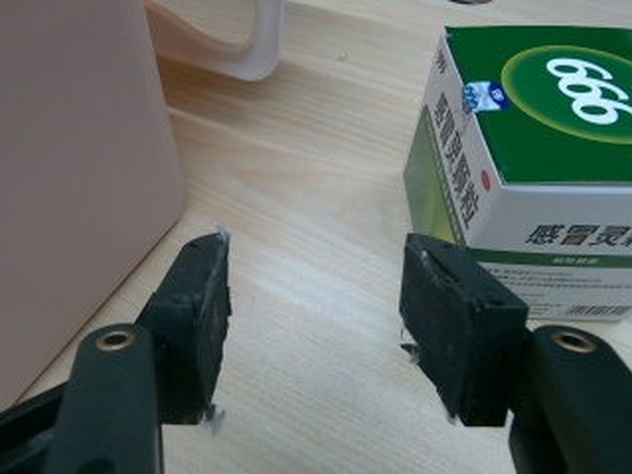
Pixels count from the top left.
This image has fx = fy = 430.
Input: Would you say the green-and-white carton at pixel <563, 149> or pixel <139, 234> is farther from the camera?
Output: pixel <139, 234>
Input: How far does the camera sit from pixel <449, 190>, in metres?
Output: 0.159 m
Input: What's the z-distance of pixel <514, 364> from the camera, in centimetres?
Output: 7.5 cm
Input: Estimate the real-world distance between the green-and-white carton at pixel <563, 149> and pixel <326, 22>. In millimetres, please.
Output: 246 mm
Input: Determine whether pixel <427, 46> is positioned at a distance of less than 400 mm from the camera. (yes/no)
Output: yes
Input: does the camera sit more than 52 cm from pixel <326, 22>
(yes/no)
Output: no
